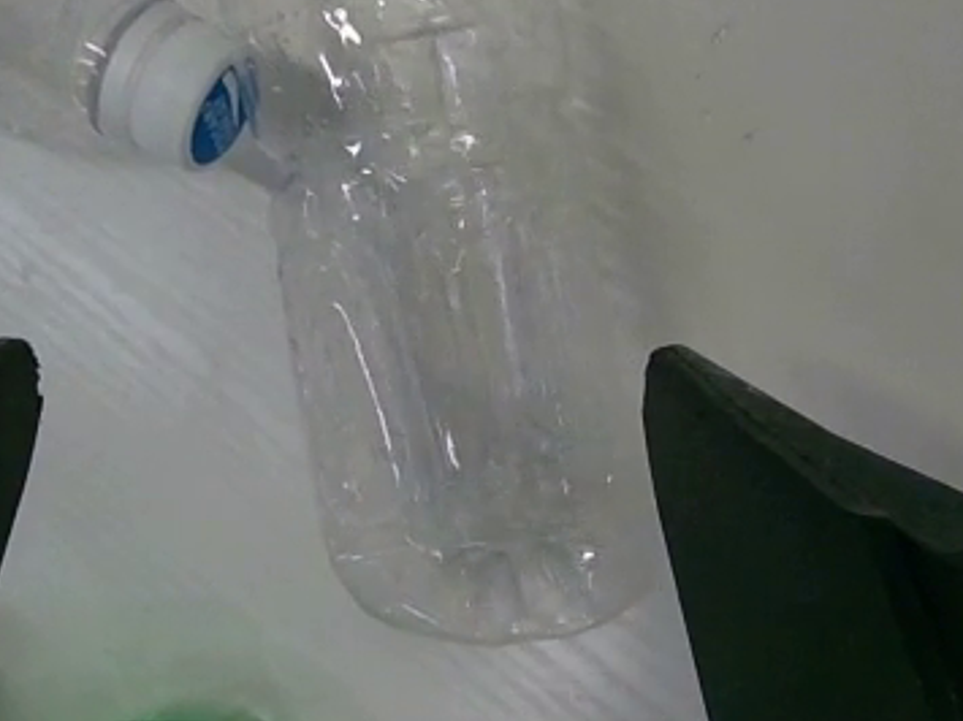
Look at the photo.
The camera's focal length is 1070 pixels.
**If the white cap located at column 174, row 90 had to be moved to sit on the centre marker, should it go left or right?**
Right.

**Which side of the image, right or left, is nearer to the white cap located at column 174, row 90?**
Left.

